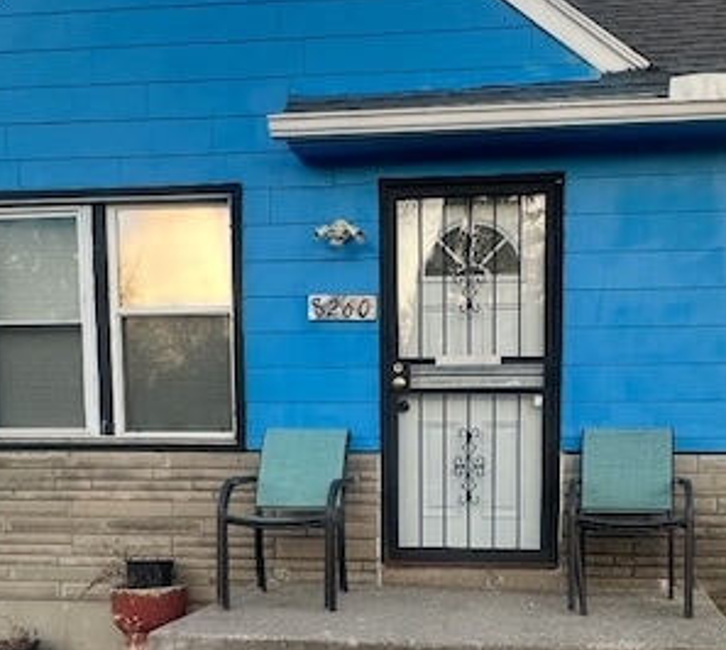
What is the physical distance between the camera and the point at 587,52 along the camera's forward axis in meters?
3.61

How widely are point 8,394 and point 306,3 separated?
2624 millimetres

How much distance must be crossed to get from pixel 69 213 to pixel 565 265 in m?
2.60

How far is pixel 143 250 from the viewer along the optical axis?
14.2 feet

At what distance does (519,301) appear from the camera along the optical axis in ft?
12.7

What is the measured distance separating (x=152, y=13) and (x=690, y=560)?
3.64 metres

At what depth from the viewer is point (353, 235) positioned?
154 inches

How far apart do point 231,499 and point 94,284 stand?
1326mm

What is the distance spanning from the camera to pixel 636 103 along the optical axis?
3.22 metres

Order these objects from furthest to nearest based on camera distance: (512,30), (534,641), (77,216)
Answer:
(77,216) → (512,30) → (534,641)

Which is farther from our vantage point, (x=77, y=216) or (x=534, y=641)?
(x=77, y=216)

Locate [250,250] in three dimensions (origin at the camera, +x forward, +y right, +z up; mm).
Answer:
(4081, -541, 389)

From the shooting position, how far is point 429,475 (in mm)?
4046

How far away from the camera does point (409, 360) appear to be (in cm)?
399

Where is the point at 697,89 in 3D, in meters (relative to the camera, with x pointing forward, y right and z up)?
(3.21, 1.47, 1.03)

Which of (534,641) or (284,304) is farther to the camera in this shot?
(284,304)

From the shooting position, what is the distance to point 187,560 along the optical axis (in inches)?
172

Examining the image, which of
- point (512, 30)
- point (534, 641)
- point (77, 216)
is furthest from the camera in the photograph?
point (77, 216)

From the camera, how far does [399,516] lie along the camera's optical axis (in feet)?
13.5

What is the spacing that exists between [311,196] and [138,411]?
1.48 m

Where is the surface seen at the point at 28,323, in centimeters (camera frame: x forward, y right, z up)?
(452, -173, 3)

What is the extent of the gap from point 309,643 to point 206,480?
122 centimetres
